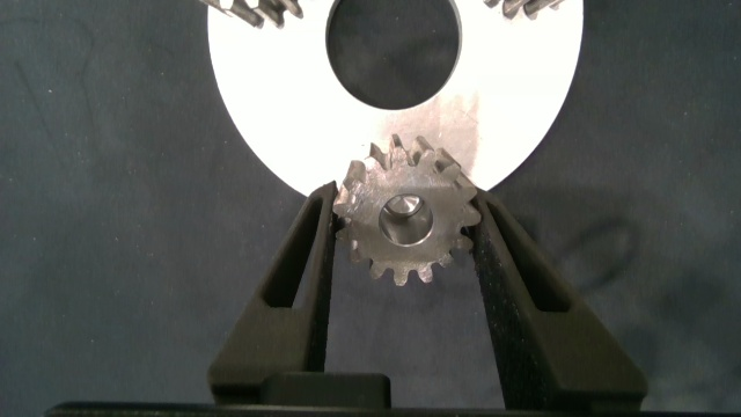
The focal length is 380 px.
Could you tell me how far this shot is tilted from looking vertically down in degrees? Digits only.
15
